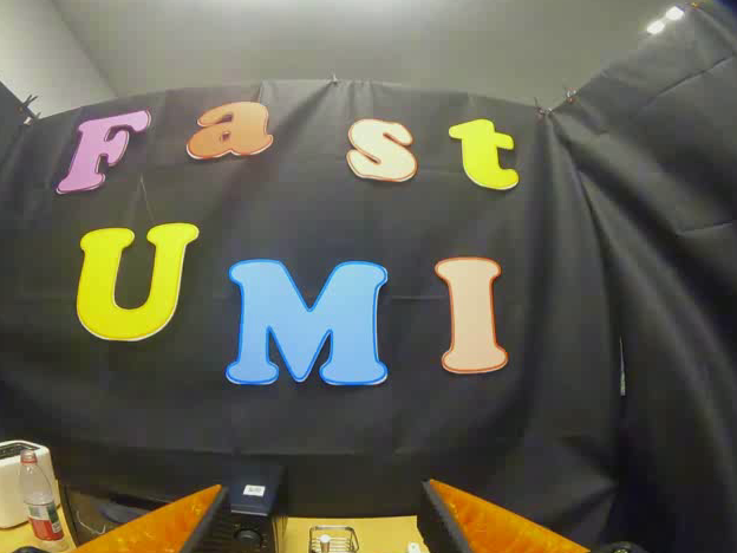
Of the two, pixel (530,457) and pixel (490,106), the one nearest the camera is pixel (530,457).
Along the camera's viewing axis, pixel (38,332) is 677 millimeters out.
The estimated depth of pixel (563,444) from the camera is 749 millimeters.
Seen from the camera, pixel (311,369) lies at a depth of 760 millimeters.
In this image, the depth of pixel (438,57) is roughly 1506 millimeters.
From the lens, pixel (275,49) is about 1585 millimeters away.
The real-world distance between pixel (275,49) and pixel (530,457) is approximately 2159 millimeters.
